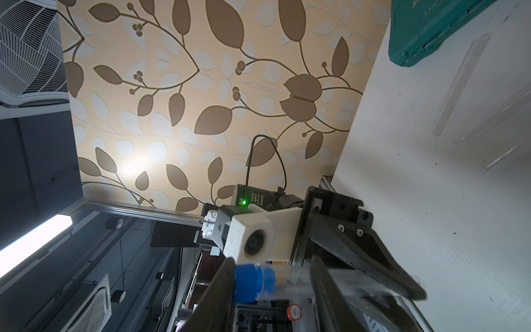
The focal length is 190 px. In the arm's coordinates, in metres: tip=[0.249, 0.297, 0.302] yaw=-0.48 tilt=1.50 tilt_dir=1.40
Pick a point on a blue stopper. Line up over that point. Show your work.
Blue stopper: at (252, 282)
Spot straight below the gripper: (271, 268)
Error right in the picture ≈ 0.003 m
Error up in the picture ≈ -0.008 m
Picture right, in the arm's axes = (cos(yaw), sin(yaw)) = (cos(-0.48), sin(-0.48)) = (0.887, -0.462)
Picture up, in the arm's axes = (-sin(yaw), cos(yaw)) = (0.462, 0.887)
Move = error right × picture right + error up × picture up = 0.003 × (0.887, -0.462) + (-0.008) × (0.462, 0.887) = (-0.001, -0.008) m
Target = tip + move = (0.249, 0.297) + (-0.001, -0.008) = (0.248, 0.289) m
Distance to move = √((-0.001)² + (-0.008)²) = 0.008 m
Lined up before moving (within 0.02 m)? 0.008 < 0.02, so yes
